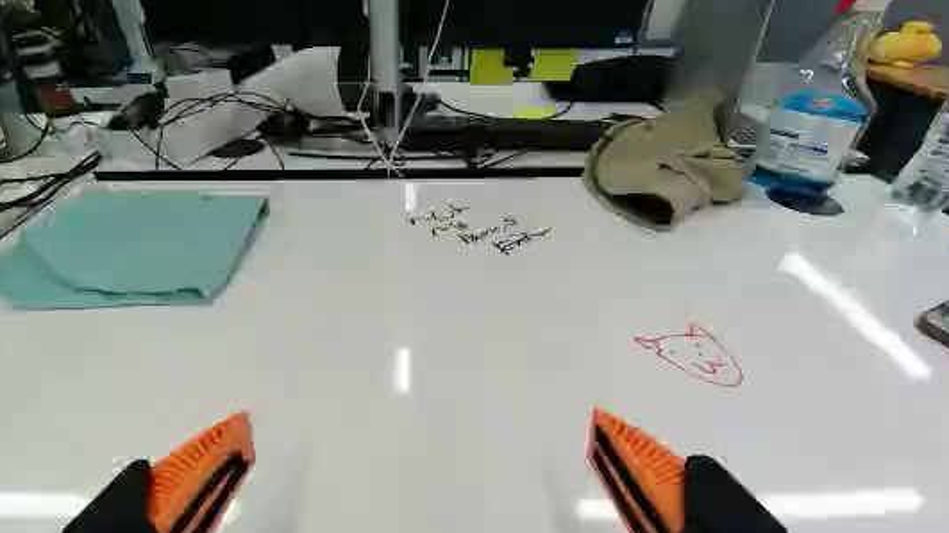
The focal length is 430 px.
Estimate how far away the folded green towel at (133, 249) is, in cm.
46.9
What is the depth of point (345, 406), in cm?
30.3
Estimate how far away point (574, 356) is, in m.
0.34
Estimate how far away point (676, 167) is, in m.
0.57
